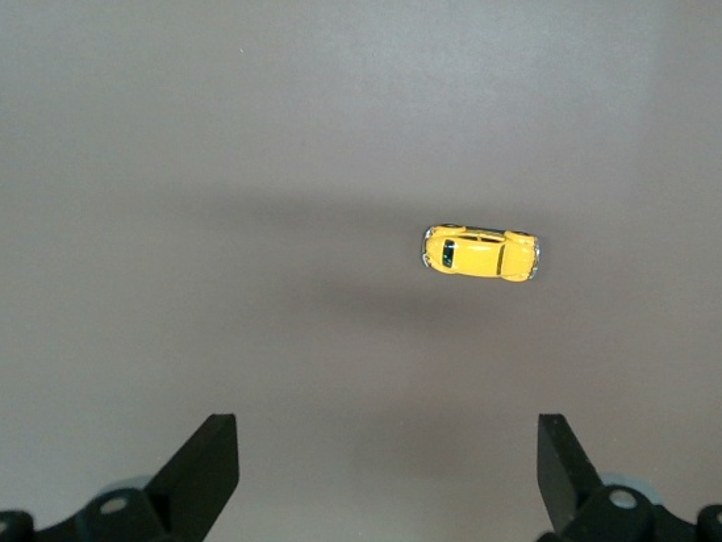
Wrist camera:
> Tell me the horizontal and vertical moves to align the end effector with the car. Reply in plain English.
6.4 cm to the right and 1.5 cm up in the gripper's frame.
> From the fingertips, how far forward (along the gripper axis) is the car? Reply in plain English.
Approximately 31.5 cm.
